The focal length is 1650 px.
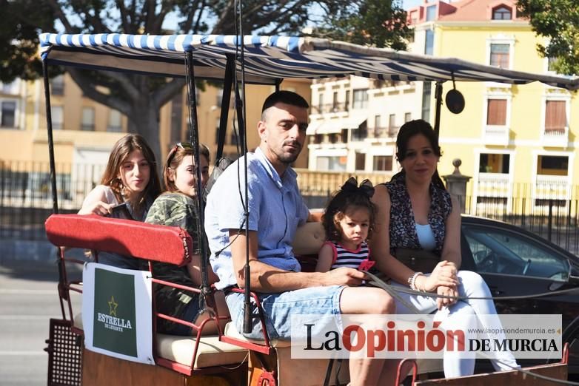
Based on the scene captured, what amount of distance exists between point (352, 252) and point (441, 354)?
0.99 m

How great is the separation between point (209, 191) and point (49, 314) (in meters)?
13.4

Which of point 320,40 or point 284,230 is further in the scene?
point 284,230

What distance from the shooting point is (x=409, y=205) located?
30.4 ft

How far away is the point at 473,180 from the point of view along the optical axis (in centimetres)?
2410

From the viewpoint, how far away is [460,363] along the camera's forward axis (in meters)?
7.30

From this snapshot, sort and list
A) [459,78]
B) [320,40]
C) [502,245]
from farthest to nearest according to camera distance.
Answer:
[502,245], [459,78], [320,40]

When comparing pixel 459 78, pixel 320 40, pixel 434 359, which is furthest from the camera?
pixel 459 78

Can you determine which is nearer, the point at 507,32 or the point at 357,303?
the point at 357,303

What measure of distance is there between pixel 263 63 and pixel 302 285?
166 centimetres

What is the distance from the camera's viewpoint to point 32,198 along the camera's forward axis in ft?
124

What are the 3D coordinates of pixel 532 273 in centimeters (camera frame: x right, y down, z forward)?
(179, 59, 1215)

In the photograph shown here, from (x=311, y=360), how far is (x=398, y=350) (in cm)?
39

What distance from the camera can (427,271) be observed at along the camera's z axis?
906cm

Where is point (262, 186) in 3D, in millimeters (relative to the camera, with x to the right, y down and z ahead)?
(-127, -30, 7789)

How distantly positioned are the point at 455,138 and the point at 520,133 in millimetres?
1125

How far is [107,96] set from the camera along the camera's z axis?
3466cm

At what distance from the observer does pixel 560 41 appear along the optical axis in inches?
669

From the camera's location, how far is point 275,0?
30102mm

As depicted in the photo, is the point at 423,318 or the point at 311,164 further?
the point at 311,164

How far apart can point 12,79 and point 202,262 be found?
3124 cm

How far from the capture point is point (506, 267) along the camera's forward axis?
12052 mm

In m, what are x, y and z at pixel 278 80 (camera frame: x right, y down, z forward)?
(-0.07, -0.73, 10.74)
